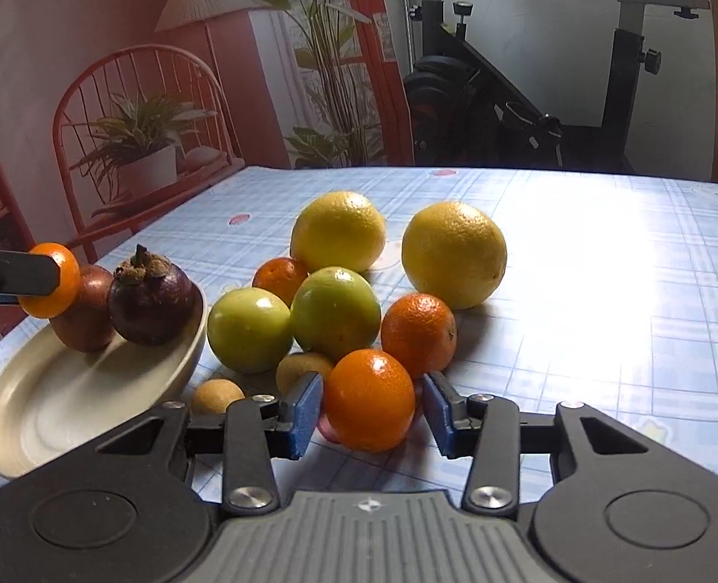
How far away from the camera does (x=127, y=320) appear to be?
0.228 meters

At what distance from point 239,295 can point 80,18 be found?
85.3 centimetres

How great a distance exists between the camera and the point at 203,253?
375mm

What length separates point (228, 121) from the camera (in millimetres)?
859

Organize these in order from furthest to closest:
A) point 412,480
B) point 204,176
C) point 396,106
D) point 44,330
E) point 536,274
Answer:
point 396,106 > point 204,176 > point 44,330 > point 536,274 > point 412,480

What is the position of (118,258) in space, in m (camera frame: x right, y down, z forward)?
(-0.289, -0.037, 0.431)

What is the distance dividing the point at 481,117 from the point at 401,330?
1.022 metres

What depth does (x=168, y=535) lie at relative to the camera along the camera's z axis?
4.6 cm

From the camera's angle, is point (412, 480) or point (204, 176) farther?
point (204, 176)

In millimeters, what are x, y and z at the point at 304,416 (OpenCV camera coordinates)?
(-14, 33, 103)

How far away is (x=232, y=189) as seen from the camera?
54.4 centimetres

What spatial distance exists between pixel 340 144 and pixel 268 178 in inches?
21.26

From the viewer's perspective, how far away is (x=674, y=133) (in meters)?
0.805

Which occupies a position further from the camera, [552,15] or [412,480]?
[552,15]

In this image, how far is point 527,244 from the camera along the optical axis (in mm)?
265

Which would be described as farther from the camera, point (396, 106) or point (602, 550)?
point (396, 106)

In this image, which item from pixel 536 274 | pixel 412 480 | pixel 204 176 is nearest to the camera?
pixel 412 480

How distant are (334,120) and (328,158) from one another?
10.2 centimetres

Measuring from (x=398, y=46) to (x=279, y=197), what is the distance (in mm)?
949

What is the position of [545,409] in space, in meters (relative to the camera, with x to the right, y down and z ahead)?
(0.078, 0.051, 0.155)

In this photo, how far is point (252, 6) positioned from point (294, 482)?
0.987m

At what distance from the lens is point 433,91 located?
3.518 feet

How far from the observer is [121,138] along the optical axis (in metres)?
0.733
